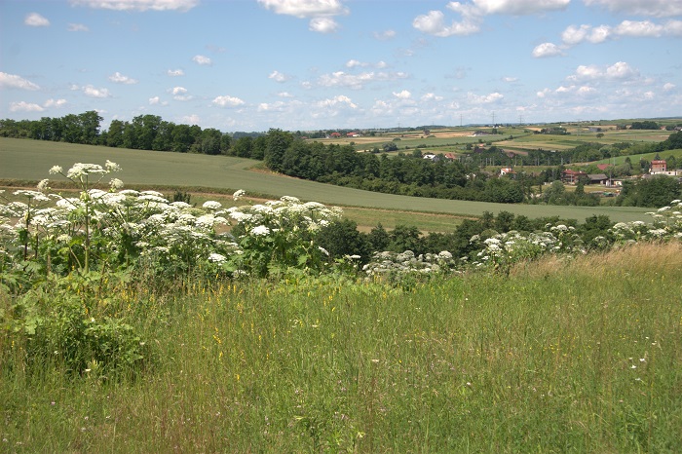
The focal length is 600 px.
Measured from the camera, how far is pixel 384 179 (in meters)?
72.9

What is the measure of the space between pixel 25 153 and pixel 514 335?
2595 inches

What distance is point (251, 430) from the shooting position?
151 inches

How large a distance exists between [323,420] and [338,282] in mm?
3856

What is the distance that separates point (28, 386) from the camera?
4.50 metres

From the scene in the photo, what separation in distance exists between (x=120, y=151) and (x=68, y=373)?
78.9 metres

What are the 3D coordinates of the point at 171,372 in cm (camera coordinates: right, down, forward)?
(-135, 116, 478)

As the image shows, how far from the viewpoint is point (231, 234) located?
9102 millimetres

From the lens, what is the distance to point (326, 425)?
3895 millimetres

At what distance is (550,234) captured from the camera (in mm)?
12250

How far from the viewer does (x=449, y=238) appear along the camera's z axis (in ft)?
73.8

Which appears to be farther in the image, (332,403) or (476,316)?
(476,316)

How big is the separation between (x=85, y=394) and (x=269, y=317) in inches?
76.5

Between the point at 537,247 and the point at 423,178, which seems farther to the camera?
the point at 423,178

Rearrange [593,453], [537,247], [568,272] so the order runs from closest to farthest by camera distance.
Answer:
1. [593,453]
2. [568,272]
3. [537,247]

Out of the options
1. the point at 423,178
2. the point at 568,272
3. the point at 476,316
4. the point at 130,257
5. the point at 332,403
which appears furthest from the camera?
the point at 423,178

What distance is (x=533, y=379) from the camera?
4379 millimetres

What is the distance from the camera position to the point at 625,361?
181 inches

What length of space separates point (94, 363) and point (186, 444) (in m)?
1.46

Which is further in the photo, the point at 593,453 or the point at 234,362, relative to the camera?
the point at 234,362

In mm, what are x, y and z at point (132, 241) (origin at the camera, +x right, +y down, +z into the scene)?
(-2657, 180, 7637)

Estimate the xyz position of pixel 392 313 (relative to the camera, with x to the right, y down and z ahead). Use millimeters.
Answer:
(537, 905, 6277)

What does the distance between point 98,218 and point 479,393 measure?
207 inches
